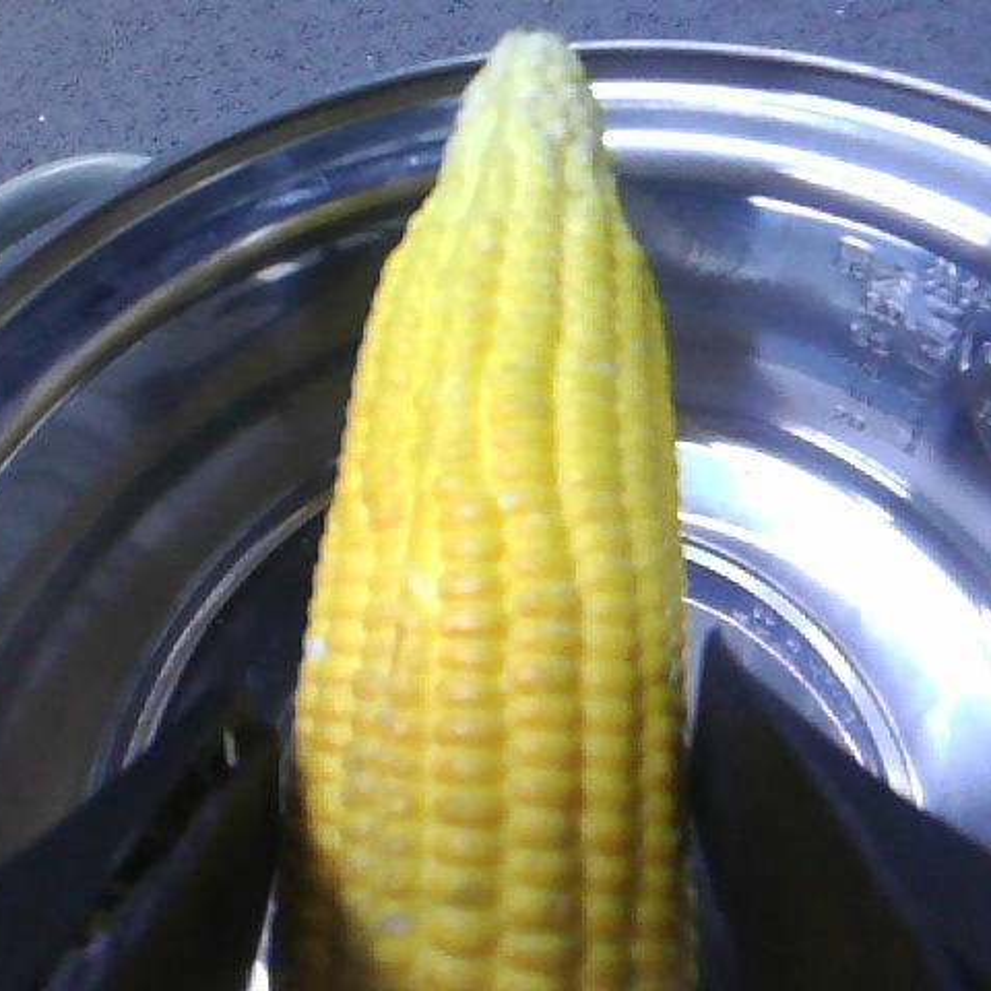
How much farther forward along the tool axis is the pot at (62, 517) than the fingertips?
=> Approximately 0.074 m.
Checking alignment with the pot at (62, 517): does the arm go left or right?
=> Left.
